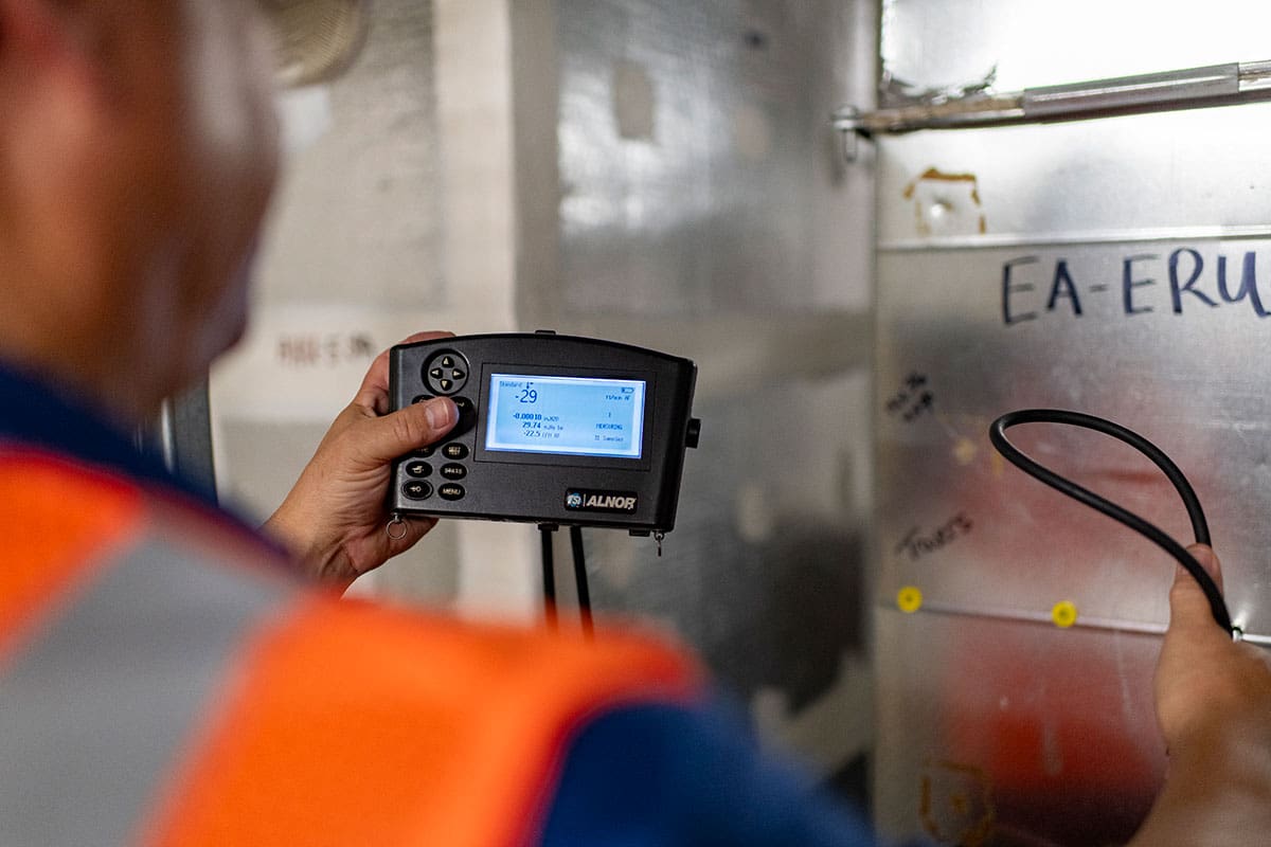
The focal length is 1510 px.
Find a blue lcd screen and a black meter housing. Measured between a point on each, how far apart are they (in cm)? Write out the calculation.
Blue lcd screen: at (566, 415), depth ~ 90.7 cm
Black meter housing: at (547, 431), depth ~ 91.2 cm
Offset in the image plane ~ 1.5 cm
Depth offset = 91.2 - 90.7 = 0.5 cm
Distance = sqrt(offset in the image plane**2 + depth offset**2) = sqrt(1.5**2 + 0.5**2) = 1.6 cm
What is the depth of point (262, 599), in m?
0.45
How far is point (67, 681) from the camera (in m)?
0.44
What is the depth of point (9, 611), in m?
0.44
